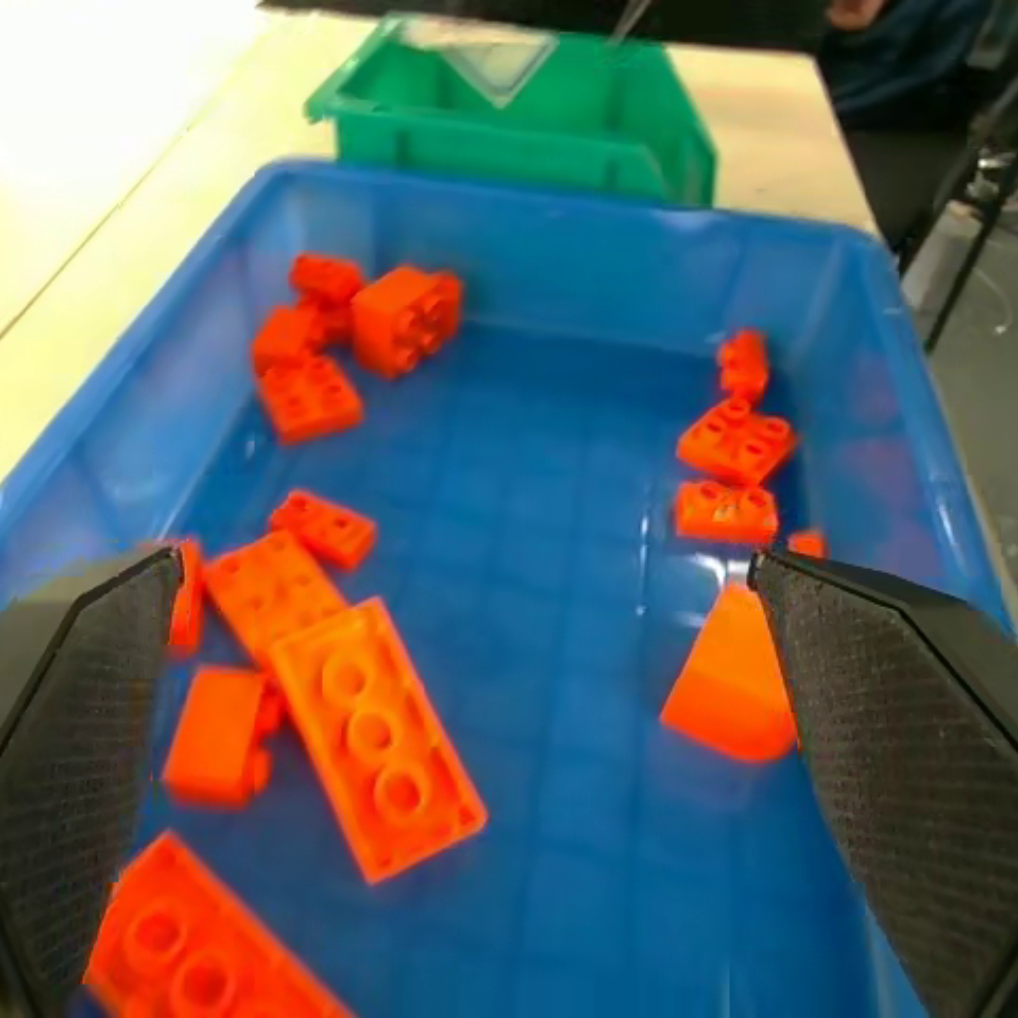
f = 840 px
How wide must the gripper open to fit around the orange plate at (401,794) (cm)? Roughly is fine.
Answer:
3
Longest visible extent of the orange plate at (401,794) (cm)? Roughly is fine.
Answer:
6
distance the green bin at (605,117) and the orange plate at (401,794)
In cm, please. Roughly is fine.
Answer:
35
